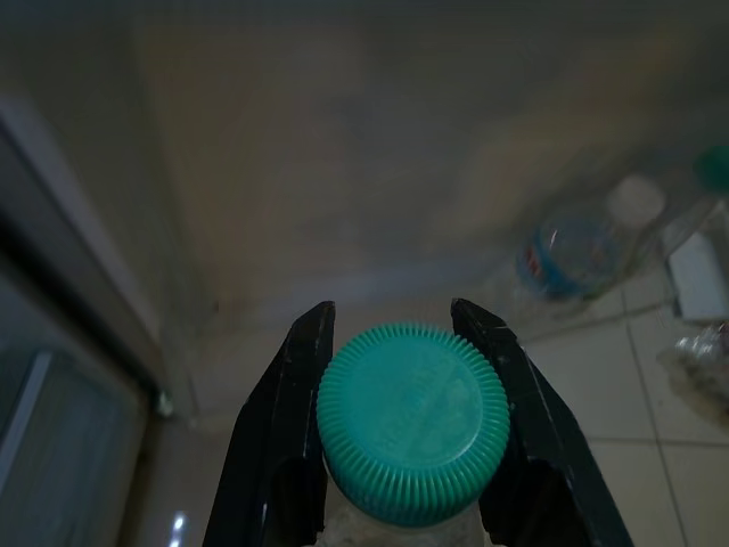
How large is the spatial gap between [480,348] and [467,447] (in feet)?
0.083

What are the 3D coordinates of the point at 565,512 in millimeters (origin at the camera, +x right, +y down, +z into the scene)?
(28, 33, 63)

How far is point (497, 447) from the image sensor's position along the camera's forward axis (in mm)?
67

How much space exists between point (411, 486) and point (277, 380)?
0.029m

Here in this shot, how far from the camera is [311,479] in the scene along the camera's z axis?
70 millimetres

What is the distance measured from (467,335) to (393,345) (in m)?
0.023

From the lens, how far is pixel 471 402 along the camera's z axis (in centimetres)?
7.0

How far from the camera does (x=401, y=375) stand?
7.3cm

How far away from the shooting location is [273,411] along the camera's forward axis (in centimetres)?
7.4

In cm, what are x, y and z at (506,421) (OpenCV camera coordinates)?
(2.2, 2.2, 7.0)

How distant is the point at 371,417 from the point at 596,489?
33 mm

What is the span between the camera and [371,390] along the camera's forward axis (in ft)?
0.233

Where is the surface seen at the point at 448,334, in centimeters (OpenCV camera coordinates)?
(1.5, 1.0, 7.9)

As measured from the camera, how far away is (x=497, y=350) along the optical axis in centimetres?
8.4

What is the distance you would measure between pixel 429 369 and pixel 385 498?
21 mm

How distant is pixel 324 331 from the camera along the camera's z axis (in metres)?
0.093

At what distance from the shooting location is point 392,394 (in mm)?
71

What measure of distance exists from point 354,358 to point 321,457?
1.7 centimetres
